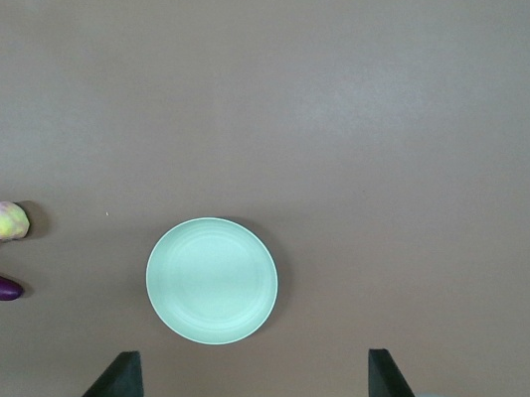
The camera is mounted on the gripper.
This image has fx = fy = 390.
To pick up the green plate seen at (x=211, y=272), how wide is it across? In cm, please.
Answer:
That'd be about 22.3 centimeters.
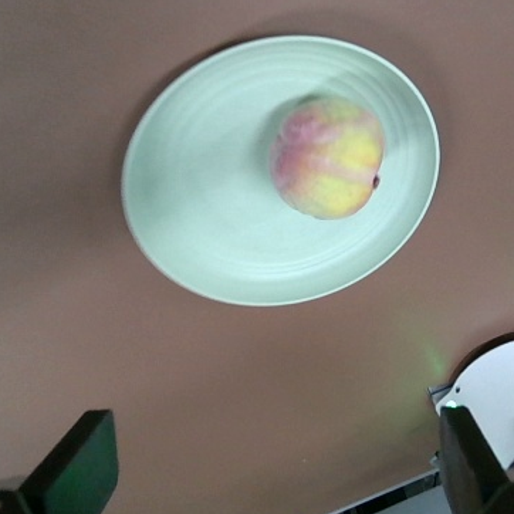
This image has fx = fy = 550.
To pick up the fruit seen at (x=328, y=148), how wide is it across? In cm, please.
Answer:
That'd be about 6.9 centimeters.
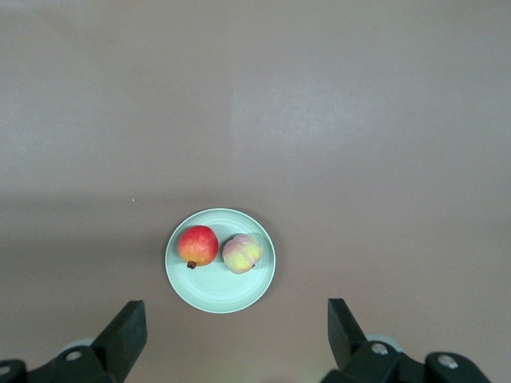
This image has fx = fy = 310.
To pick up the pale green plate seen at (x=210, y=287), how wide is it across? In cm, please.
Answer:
That'd be about 22.4 centimeters.
